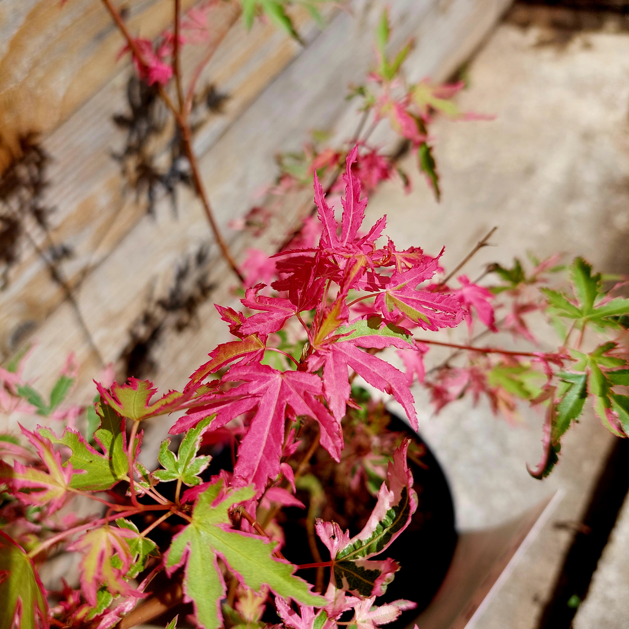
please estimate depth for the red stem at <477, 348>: 9.1 inches
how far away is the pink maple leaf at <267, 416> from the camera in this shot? 6.8 inches
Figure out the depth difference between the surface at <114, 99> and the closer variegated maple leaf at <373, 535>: 4.2 inches
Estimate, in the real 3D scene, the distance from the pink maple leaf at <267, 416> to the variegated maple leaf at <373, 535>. 2.2 inches
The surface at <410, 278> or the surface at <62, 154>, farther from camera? the surface at <62, 154>
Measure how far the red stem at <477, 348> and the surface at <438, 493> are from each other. 5.2 inches
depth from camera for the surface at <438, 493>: 13.1 inches
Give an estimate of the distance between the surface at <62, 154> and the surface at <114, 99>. 1.5 inches
